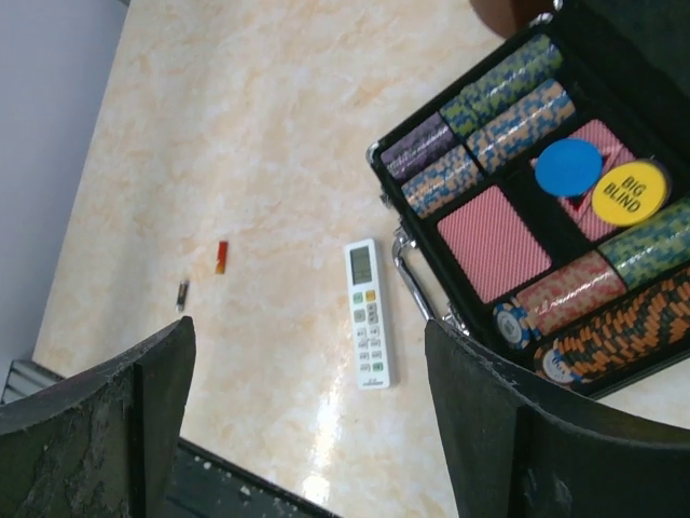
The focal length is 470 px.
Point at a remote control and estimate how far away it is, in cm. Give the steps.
Location: (363, 272)
Edge pixels: (360, 241), (375, 388)
Apparent span = sqrt((375 - 360)^2 + (388 - 241)^2) = 148 px
True span ≈ 14.8 cm
Depth = focal length * true span / apparent span = 470 * 14.8 / 148 = 47.0 cm
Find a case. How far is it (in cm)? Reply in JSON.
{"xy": [665, 72], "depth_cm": 34.8}
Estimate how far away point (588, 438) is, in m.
0.061
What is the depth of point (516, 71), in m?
0.408
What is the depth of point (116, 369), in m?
0.098
